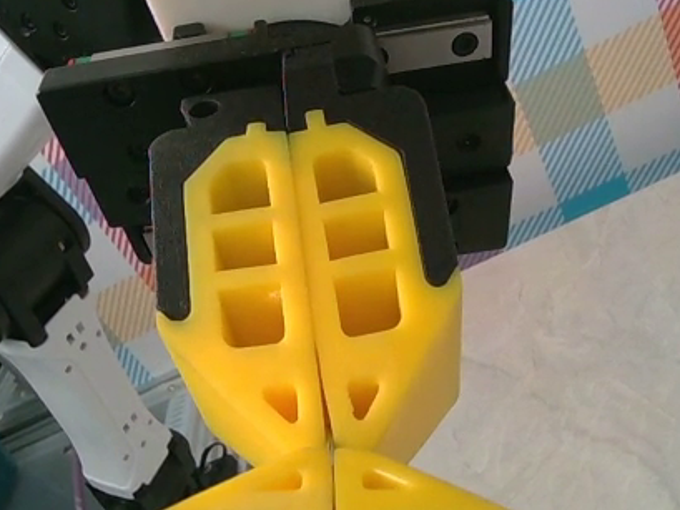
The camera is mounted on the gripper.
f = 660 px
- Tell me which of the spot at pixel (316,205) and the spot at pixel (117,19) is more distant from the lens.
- The spot at pixel (117,19).
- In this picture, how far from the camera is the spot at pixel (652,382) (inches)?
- About 22.0 inches.
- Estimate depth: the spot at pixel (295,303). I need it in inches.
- About 4.1 inches.
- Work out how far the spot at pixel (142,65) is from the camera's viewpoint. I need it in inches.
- About 5.1 inches.
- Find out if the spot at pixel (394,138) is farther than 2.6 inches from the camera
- Yes.
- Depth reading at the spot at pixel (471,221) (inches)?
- About 6.5 inches.
